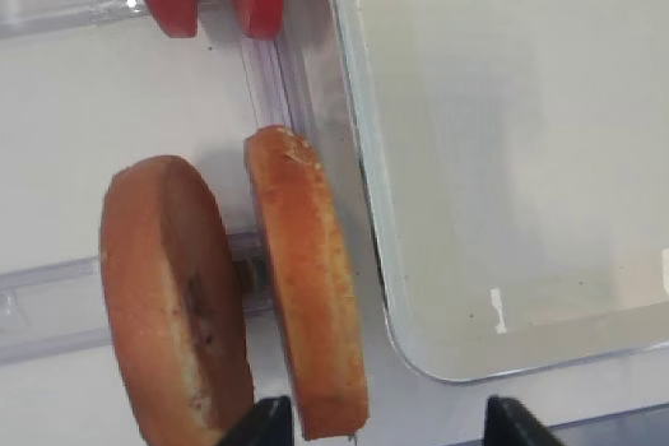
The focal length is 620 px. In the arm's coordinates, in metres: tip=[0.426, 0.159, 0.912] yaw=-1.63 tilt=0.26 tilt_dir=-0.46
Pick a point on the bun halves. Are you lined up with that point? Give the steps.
Bun halves: pixel (233, 307)
Where the gripper would land: (373, 364)
Offset right in the picture ≈ -0.042 m
Offset up in the picture ≈ 0.004 m
Picture right, in the arm's axes = (cos(yaw), sin(yaw)) = (cos(-1.63), sin(-1.63)) = (-0.059, -0.998)
Picture up, in the arm's axes = (-sin(yaw), cos(yaw)) = (0.998, -0.059)
Move = offset right * picture right + offset up * picture up = -0.042 * (-0.059, -0.998) + 0.004 * (0.998, -0.059) = (0.006, 0.042) m
New position = tip + move = (0.426, 0.159) + (0.006, 0.042) = (0.432, 0.201) m
Length of the move = sqrt(0.006^2 + 0.042^2) = 0.042 m
Lined up (within 0.02 m)? 0.042 >= 0.02, so no
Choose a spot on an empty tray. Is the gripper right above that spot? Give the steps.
Empty tray: pixel (563, 167)
Where the gripper would land: (373, 364)
Offset right in the picture ≈ 0.086 m
Offset up in the picture ≈ 0.052 m
Picture right, in the arm's axes = (cos(yaw), sin(yaw)) = (cos(-1.63), sin(-1.63)) = (-0.059, -0.998)
Picture up, in the arm's axes = (-sin(yaw), cos(yaw)) = (0.998, -0.059)
Move = offset right * picture right + offset up * picture up = 0.086 * (-0.059, -0.998) + 0.052 * (0.998, -0.059) = (0.047, -0.089) m
New position = tip + move = (0.426, 0.159) + (0.047, -0.089) = (0.473, 0.070) m
Length of the move = sqrt(0.047^2 + (-0.089)^2) = 0.101 m
Lined up (within 0.02 m)? 0.101 >= 0.02, so no
